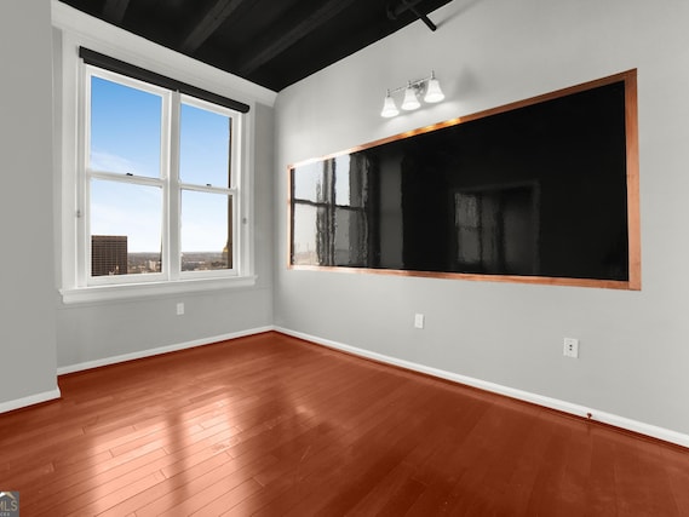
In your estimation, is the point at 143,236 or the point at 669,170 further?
the point at 143,236

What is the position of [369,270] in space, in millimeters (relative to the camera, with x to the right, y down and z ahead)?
(233, 115, 3130)

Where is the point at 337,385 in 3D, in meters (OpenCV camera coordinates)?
(-0.06, 0.97, 2.51)

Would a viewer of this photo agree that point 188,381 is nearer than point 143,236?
Yes

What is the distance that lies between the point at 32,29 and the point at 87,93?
691mm

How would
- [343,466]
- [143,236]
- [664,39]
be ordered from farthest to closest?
1. [143,236]
2. [664,39]
3. [343,466]

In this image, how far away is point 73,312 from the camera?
2.63 m

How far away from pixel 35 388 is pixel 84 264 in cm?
104

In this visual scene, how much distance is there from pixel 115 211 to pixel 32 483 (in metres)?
2.26

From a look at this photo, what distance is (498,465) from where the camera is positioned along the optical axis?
1.60 m

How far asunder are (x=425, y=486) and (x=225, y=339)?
2775 millimetres

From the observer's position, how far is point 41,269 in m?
2.12

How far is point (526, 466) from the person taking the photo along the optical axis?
160 cm

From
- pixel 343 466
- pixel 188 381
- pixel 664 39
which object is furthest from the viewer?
pixel 188 381

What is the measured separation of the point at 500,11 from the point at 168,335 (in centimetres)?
389

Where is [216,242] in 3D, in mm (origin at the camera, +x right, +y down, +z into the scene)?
(-1476, -179, 3695)

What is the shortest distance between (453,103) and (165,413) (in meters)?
2.97

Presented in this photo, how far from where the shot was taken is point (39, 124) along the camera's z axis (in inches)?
82.7

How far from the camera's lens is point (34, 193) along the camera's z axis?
2083 mm

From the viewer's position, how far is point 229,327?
3.69 m

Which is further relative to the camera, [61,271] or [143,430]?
[61,271]

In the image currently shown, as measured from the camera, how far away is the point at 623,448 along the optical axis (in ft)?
5.84

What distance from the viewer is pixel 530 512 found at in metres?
1.32
